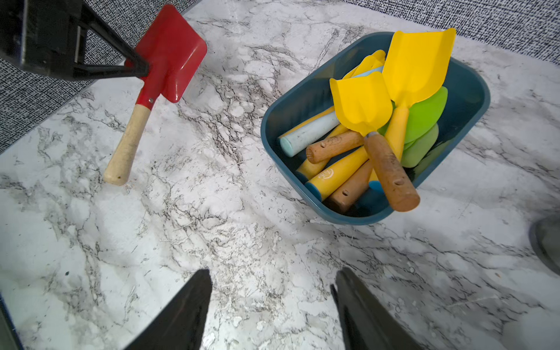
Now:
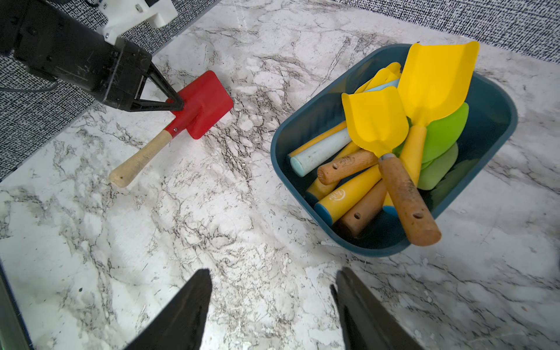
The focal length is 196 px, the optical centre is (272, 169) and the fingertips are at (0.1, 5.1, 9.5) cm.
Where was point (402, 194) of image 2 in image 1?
[385, 165]
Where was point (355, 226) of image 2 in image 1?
[344, 202]
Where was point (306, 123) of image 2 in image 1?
[295, 108]
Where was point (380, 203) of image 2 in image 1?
[366, 180]
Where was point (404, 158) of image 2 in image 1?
[388, 137]
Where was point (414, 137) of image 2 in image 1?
[397, 118]
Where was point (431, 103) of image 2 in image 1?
[413, 87]
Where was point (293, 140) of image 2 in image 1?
[283, 123]
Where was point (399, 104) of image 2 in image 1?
[384, 88]
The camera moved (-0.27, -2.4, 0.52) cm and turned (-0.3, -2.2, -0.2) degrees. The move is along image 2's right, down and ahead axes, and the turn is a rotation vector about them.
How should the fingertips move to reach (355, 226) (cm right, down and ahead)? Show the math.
In image 1: (344, 202)
Lens distortion: small
Without the rotation = (344, 202) rotated by (0.3, 2.2, 0.2) degrees = (352, 202)
Shift in y = 202 - 226 = -24 px
Pixels from centre = 202 - 169 = 33 px
Depth = (focal length * move down - pixels from centre * move ahead) / shift = (196 * (-2.4) - 33 * 0.52) / (-24) = (-470.4 - 17.16) / (-24) = -487.56 / (-24) = 20.3 cm
Right of the camera: about 8.7 cm
Down from the camera: about 5.5 cm
From the fingertips = (right, down, depth) - fingertips = (8.7, 5.5, 20.3) - (0.1, 5.1, 9.5) = (8.6, 0.4, 10.8) cm
Between the fingers? no
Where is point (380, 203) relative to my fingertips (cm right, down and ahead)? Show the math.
In image 1: (366, 180)
Lens distortion: small
Without the rotation = (366, 180) rotated by (0.3, 2.2, 0.2) degrees = (375, 180)
Shift in y = 180 - 203 = -23 px
Pixels from centre = 180 - 169 = 11 px
Depth = (focal length * move down - pixels from centre * move ahead) / shift = (196 * (-2.4) - 11 * 0.52) / (-23) = (-470.4 - 5.72) / (-23) = -476.12 / (-23) = 20.7 cm
Right of the camera: about 11.4 cm
Down from the camera: about 3.3 cm
From the fingertips = (right, down, depth) - fingertips = (11.4, 3.3, 20.7) - (0.1, 5.1, 9.5) = (11.3, -1.8, 11.2) cm
Between the fingers? no
